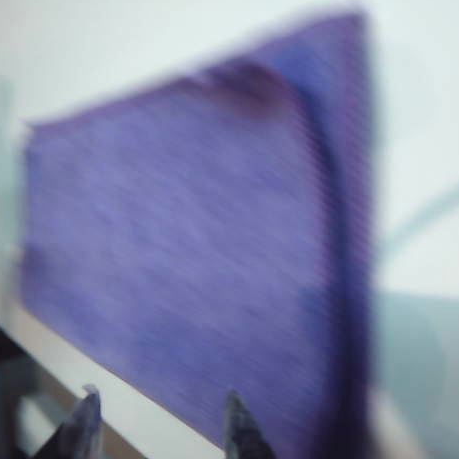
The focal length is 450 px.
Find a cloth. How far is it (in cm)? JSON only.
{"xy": [202, 230], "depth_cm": 18.5}
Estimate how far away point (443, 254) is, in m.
0.11
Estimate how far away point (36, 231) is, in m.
0.34
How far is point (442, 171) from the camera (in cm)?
10.7
